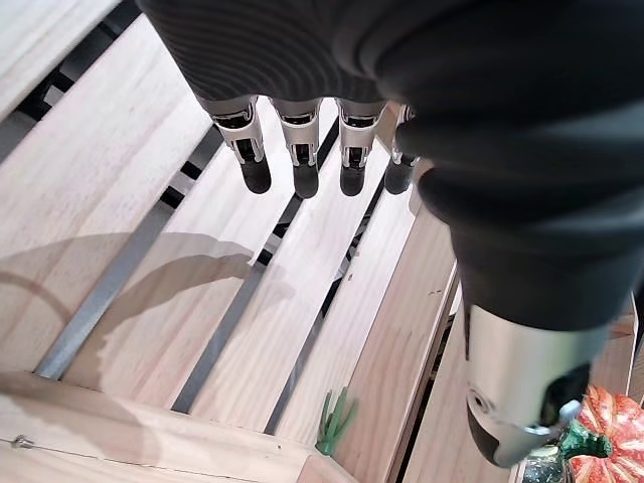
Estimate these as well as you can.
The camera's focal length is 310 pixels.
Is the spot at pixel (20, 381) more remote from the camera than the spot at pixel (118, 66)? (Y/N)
N
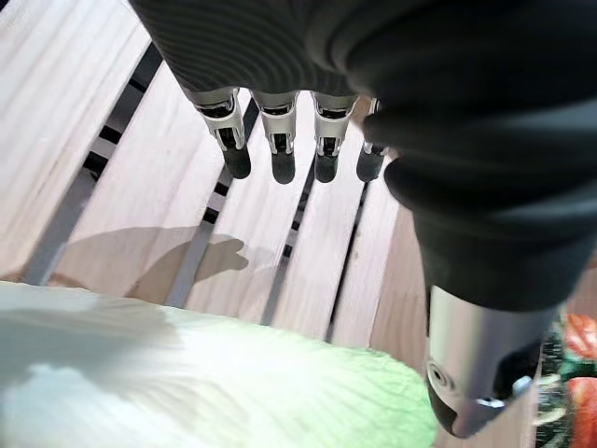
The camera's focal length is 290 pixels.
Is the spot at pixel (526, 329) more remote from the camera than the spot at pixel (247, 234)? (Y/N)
N
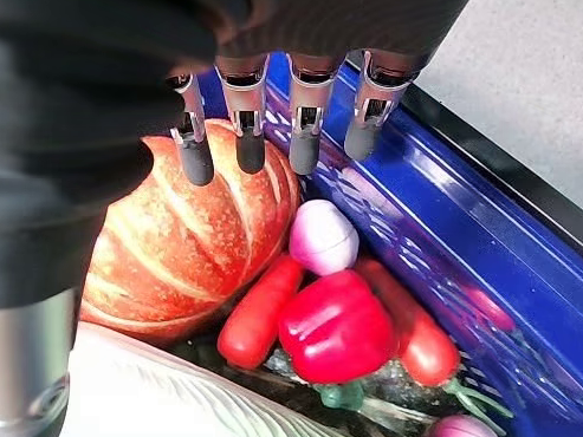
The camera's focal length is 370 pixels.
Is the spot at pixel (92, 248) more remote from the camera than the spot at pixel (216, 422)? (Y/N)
N
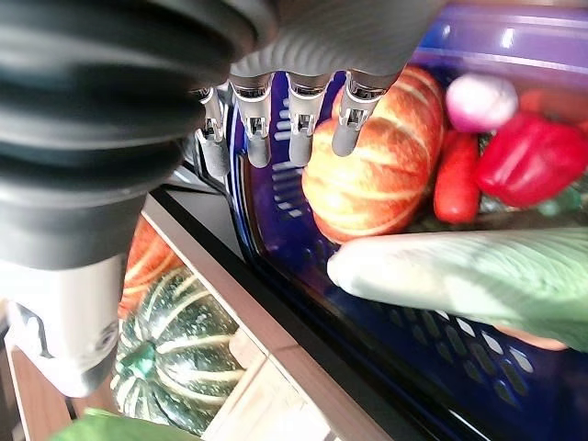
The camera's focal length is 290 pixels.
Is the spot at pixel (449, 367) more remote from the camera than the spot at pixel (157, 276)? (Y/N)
N
